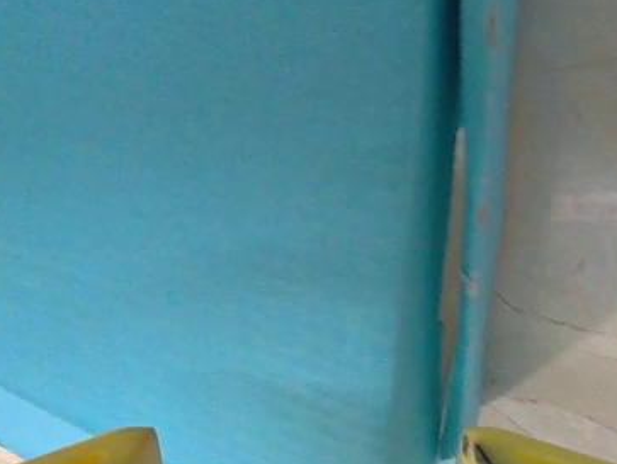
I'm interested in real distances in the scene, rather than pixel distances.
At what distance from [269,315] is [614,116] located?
0.070 m

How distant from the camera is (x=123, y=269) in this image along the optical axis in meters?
0.142

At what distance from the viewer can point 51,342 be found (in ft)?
0.541

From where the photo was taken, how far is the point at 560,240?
0.429 ft

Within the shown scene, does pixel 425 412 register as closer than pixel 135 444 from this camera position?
No

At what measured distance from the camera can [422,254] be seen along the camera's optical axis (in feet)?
0.358

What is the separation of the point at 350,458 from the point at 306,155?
6.0 centimetres

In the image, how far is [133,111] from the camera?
0.125m

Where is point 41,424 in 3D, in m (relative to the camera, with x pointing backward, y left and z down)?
(-0.182, 0.073, 0.052)

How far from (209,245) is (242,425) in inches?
1.60

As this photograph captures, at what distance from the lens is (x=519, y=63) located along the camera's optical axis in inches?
4.59

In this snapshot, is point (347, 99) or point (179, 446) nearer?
point (347, 99)

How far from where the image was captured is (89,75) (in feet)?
0.419

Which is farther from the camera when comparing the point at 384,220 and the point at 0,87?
the point at 0,87

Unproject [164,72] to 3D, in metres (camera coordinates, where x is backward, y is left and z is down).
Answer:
(-0.119, 0.026, -0.029)

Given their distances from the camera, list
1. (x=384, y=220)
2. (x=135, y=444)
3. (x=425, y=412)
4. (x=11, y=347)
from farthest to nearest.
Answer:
1. (x=11, y=347)
2. (x=425, y=412)
3. (x=384, y=220)
4. (x=135, y=444)

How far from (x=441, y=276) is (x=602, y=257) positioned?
0.121ft

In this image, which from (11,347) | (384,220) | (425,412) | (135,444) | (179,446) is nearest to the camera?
(135,444)

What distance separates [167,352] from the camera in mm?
144

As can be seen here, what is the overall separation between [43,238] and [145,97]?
5.0 centimetres

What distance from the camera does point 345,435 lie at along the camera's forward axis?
0.128 metres

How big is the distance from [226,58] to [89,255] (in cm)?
6.0

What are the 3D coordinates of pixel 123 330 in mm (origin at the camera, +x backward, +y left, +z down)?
(-149, 41, 22)
